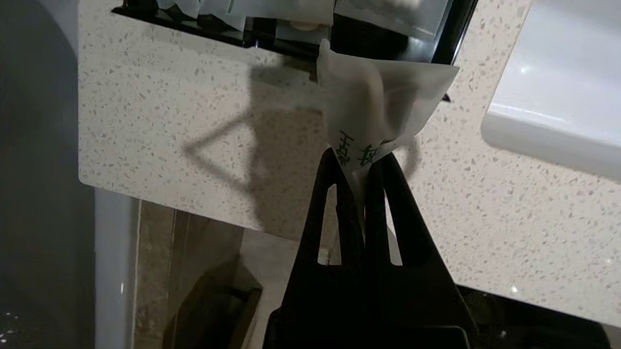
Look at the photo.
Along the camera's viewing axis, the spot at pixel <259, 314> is 1549 mm out.
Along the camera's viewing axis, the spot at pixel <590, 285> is 301 mm out.
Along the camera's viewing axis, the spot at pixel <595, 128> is 377 mm out.
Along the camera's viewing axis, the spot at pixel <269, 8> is 231 mm out.
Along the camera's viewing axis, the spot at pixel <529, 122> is 371 mm out.
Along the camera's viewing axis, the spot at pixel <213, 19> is 238 mm out.
